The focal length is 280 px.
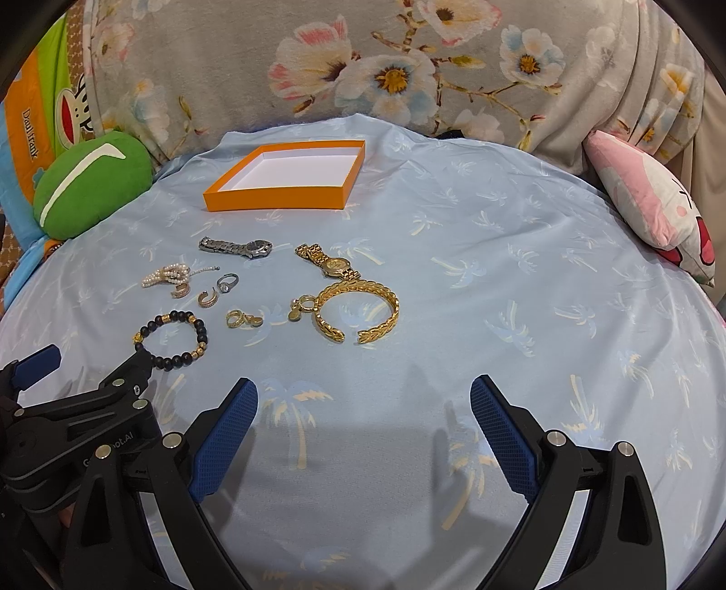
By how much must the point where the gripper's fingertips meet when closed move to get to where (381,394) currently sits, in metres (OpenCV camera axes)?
(0.008, 0.013, 0.022)

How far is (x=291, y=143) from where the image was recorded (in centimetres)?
45.1

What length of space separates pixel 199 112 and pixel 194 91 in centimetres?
5.8

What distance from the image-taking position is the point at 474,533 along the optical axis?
0.091m

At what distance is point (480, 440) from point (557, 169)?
636 mm

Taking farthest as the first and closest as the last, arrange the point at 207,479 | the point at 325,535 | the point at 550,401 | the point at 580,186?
1. the point at 580,186
2. the point at 550,401
3. the point at 325,535
4. the point at 207,479

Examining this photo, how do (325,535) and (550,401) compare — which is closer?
(325,535)

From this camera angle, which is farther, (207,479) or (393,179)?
(393,179)

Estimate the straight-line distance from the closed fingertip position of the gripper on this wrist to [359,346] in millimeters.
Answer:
49

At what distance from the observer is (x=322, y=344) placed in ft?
0.583

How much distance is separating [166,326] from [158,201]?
14.08 inches

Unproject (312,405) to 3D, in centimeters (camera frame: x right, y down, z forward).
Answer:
(-2.9, 5.5, 14.5)

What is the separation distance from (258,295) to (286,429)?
4.54 inches

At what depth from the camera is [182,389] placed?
0.146 metres

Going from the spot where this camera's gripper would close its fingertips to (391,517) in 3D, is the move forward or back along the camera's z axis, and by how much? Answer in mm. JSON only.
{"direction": "back", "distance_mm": 28}

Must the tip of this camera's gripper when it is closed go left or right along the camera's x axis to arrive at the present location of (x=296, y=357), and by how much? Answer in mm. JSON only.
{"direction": "left", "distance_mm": 44}

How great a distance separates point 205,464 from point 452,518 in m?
0.108

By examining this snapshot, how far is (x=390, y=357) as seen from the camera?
17.0 cm

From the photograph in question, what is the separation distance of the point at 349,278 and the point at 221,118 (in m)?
0.574

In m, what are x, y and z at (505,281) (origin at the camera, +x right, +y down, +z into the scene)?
(0.125, -0.021, 0.228)

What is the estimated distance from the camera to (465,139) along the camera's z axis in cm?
53.3

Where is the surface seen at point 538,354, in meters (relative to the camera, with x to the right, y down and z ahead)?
(0.121, 0.034, 0.168)

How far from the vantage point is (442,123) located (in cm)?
52.7

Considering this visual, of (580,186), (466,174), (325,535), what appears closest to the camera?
(325,535)

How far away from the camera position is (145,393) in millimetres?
140

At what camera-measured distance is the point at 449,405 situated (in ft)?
0.475

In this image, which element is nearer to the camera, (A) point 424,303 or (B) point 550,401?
(B) point 550,401
